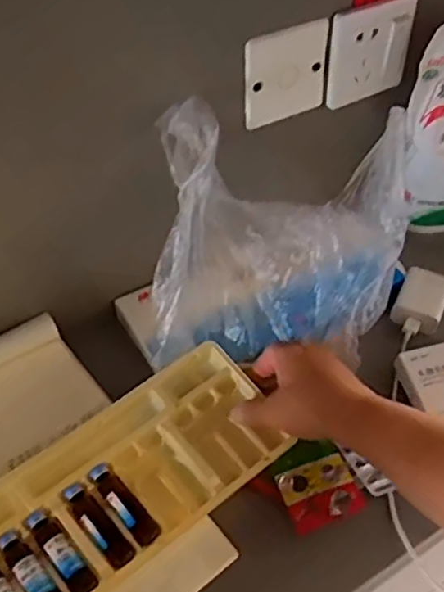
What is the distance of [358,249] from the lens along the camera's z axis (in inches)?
20.48

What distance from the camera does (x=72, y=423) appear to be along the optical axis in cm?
54.7

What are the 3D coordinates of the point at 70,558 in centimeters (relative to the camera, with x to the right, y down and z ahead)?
(-10.3, 17.9, 44.8)

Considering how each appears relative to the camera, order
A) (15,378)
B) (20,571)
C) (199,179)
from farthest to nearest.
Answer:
(15,378) > (199,179) > (20,571)

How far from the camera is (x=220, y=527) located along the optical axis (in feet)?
1.586

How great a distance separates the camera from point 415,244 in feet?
2.286

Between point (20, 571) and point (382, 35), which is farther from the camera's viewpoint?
point (382, 35)

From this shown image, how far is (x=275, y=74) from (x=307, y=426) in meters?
0.289

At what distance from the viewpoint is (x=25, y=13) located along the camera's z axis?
51.5cm

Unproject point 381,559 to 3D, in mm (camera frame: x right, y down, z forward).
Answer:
(119, 197, 468)

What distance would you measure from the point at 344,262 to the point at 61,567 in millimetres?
307

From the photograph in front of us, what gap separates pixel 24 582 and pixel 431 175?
51.7cm

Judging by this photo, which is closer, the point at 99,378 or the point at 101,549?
the point at 101,549

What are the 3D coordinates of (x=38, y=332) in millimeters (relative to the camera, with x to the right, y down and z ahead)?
(-154, 33, 575)

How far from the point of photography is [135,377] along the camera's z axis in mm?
592

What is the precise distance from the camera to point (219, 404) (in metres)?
0.532

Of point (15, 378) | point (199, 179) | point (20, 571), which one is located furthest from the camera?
point (15, 378)

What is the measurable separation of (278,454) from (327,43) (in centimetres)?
34.1

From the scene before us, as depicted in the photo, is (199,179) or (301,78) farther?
(301,78)

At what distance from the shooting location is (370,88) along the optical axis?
23.55 inches

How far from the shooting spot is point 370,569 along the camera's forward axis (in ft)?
1.541

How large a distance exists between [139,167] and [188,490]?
25.8 centimetres

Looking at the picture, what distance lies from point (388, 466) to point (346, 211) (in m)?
0.209
